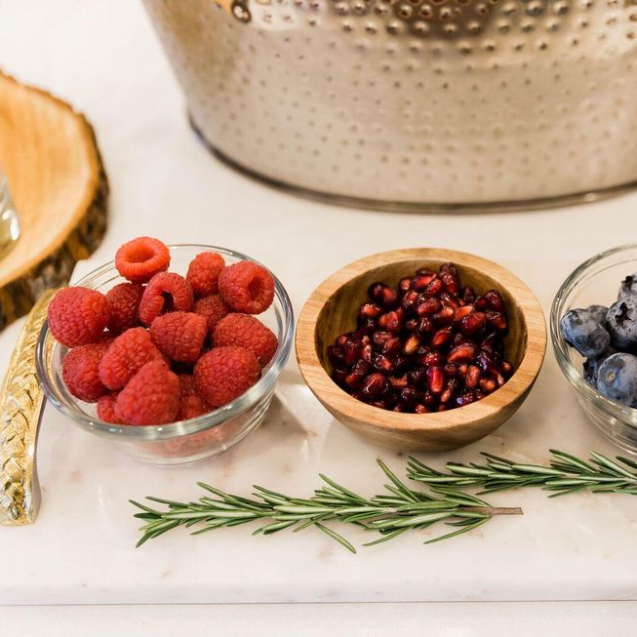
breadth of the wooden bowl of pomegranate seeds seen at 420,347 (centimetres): 10
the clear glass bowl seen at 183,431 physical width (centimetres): 9
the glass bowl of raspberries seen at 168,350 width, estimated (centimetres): 10
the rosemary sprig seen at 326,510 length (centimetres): 15
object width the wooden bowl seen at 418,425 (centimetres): 10
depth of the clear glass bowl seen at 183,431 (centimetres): 47
